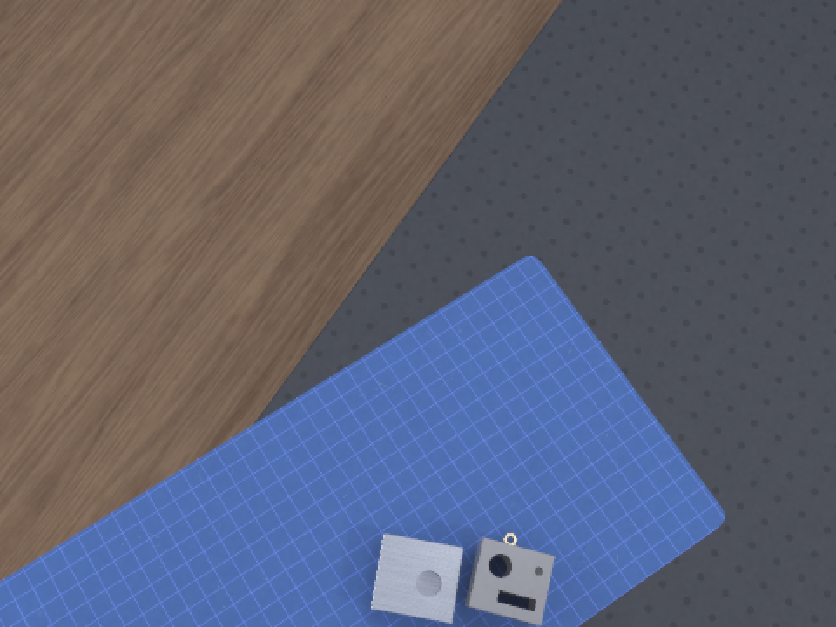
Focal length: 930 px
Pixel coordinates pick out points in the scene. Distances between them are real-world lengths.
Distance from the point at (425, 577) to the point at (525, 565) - 85 millimeters
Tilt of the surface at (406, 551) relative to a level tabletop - 0°
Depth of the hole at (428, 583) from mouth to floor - 12 millimeters
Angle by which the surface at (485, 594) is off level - 0°
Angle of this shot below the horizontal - 73°
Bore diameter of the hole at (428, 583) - 21 millimeters
